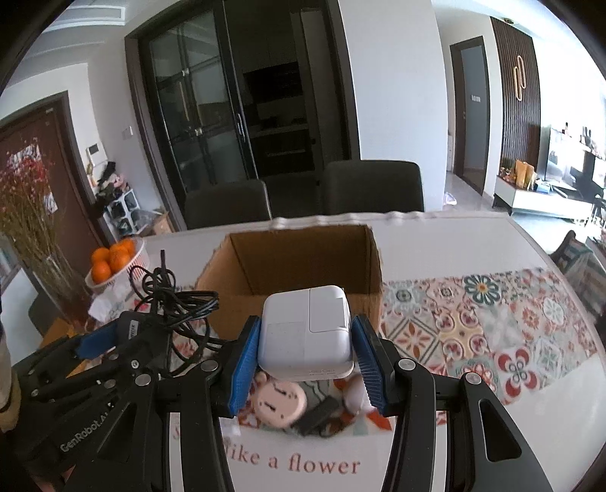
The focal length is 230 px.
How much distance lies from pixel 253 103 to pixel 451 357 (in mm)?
3784

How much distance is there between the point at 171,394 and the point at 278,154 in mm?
3554

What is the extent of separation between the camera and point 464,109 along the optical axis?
233.2 centimetres

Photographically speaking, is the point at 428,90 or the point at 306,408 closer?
the point at 306,408

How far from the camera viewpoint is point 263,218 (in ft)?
2.532

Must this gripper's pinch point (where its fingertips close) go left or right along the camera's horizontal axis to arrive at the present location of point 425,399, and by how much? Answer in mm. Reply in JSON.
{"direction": "right", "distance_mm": 35}

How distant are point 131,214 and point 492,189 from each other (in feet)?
12.312

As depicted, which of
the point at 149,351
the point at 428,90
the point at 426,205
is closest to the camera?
the point at 149,351

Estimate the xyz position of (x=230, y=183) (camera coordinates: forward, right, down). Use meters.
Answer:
(0.780, -0.274, -0.278)

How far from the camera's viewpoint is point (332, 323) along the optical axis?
103 millimetres

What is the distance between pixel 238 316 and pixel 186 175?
70.97 inches

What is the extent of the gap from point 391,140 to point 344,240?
1.229 meters

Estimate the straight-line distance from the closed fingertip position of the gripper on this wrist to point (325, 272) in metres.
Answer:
0.268

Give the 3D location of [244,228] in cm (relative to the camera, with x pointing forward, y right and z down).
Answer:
(72.4, -19.9, -10.5)

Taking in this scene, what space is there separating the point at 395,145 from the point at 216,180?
51.97 inches

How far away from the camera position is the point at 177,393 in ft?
0.203

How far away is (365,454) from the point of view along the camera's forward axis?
0.212 m

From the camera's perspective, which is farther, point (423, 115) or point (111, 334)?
point (423, 115)

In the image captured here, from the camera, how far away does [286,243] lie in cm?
36.7

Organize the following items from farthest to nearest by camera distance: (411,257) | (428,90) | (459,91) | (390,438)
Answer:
1. (459,91)
2. (428,90)
3. (411,257)
4. (390,438)

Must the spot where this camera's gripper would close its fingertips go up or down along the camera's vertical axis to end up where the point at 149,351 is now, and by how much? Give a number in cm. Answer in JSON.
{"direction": "down", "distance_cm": 1.8}

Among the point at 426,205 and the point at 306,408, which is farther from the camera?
the point at 426,205

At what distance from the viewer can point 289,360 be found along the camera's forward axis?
3.79 inches

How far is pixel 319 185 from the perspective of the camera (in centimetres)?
177.0

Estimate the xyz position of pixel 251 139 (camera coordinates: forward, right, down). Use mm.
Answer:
(3070, -813, -1794)

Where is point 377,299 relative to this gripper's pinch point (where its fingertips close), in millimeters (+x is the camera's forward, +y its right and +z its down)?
(100, 71, 4)

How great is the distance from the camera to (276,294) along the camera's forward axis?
117 mm
